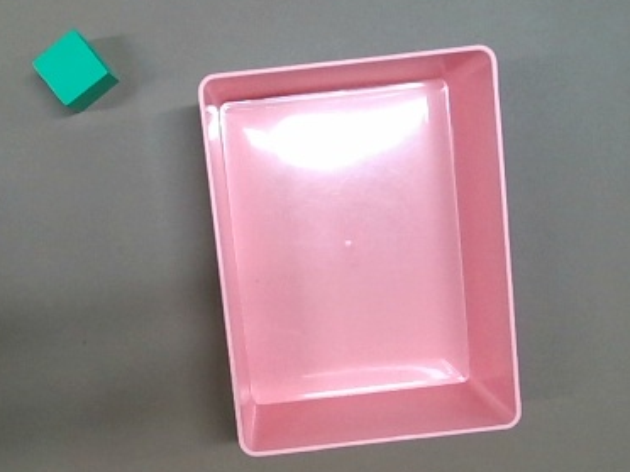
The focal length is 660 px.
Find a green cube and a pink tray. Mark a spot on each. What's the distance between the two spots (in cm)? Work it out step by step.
Green cube: pixel (71, 70), depth: about 57.4 cm
Pink tray: pixel (358, 188), depth: about 63.0 cm
Difference across the image: about 27.8 cm
Depth difference = 63.0 - 57.4 = 5.6 cm
Distance = sqrt(difference across the image^2 + depth difference^2) = sqrt(27.8^2 + 5.6^2) = 28.4 cm
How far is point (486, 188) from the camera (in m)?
0.567
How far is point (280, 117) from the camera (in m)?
0.622
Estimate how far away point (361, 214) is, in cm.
63.2
